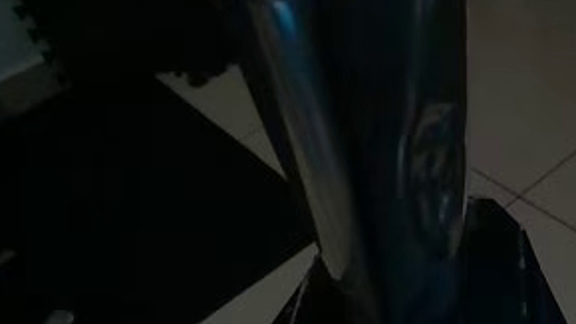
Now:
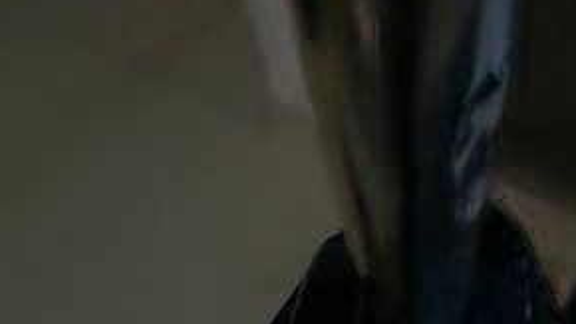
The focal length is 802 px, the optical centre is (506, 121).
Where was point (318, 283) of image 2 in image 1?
on the gripper
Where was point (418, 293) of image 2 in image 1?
on the gripper
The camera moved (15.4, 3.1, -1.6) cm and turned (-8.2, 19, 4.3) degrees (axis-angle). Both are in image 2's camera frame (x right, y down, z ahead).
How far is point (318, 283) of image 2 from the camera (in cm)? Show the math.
Same point in image 1: it moves with the camera, so can't triangulate
Estimated depth ≈ 8.0 cm
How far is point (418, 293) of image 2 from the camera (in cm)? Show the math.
Same point in image 1: it moves with the camera, so can't triangulate
Estimated depth ≈ 6.8 cm
